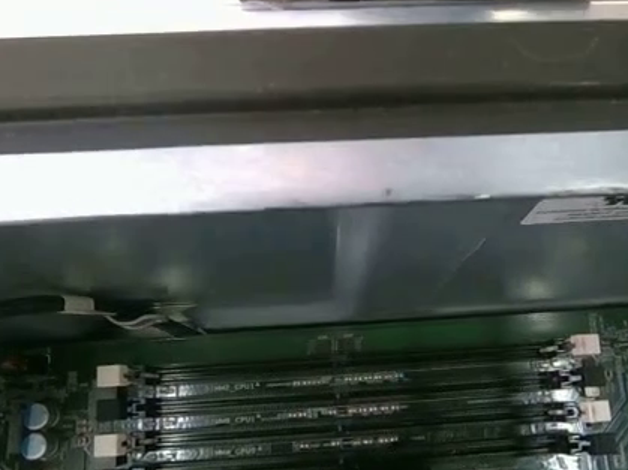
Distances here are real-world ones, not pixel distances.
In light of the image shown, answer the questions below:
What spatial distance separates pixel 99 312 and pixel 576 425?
15.1 cm

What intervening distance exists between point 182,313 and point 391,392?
0.073 meters

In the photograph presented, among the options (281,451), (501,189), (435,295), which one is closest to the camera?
(501,189)

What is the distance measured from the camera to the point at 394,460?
0.189 metres

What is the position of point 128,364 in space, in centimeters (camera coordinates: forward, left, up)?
(20.2, 6.2, -4.4)

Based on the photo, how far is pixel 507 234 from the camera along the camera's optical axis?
114 mm

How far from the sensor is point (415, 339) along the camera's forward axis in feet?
0.657

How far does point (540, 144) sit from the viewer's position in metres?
0.058

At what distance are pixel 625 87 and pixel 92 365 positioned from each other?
0.618 feet

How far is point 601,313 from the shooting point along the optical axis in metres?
0.198

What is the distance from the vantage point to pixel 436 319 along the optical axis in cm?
19.4

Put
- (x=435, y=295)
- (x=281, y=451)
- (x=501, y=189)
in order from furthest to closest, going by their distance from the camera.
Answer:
(x=281, y=451) → (x=435, y=295) → (x=501, y=189)

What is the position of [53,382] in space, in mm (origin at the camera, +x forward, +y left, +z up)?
(201, 87, -49)

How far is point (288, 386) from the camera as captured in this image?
19.7 centimetres

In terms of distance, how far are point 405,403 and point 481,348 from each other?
1.27 inches

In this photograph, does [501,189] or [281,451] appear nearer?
[501,189]

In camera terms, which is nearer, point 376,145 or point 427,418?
point 376,145

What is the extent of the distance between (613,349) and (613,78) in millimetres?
168

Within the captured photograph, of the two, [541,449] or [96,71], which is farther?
[541,449]

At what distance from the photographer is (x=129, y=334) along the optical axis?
19.2cm

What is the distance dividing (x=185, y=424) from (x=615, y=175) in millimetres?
169

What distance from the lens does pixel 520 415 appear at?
0.191 m

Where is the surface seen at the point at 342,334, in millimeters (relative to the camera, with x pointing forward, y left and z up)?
(201, -10, -34)
